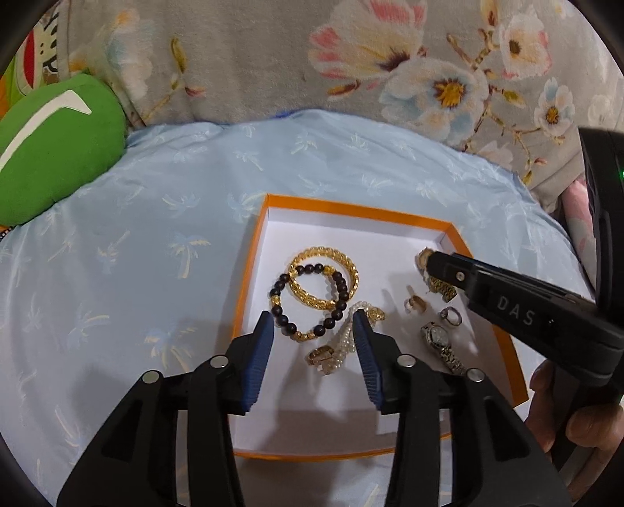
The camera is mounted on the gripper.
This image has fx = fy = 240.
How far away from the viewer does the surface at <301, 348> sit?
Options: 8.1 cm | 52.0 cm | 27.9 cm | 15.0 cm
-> 15.0 cm
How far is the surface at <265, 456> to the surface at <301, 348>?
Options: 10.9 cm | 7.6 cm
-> 7.6 cm
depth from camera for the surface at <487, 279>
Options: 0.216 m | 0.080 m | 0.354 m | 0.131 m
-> 0.080 m
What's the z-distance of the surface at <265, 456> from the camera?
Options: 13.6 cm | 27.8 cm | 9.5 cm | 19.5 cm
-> 9.5 cm
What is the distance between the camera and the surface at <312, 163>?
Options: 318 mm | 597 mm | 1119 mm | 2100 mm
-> 318 mm
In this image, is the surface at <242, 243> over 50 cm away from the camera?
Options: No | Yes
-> No
